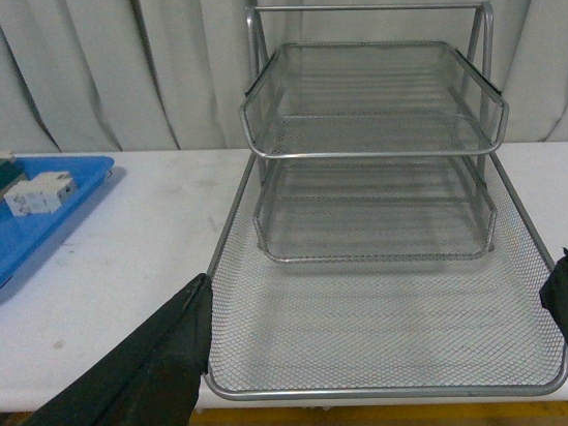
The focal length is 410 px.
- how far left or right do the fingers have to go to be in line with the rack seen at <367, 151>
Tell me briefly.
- 0.025 m to the right to line up with the rack seen at <367, 151>.
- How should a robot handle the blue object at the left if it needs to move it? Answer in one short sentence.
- Grip it by the rim and keep it level so the things on it don't slide off.
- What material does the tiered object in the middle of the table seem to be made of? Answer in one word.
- Metal
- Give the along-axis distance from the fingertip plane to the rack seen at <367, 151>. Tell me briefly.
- Looks like 0.275 m.
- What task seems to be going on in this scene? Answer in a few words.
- Moving items between tray and shelves
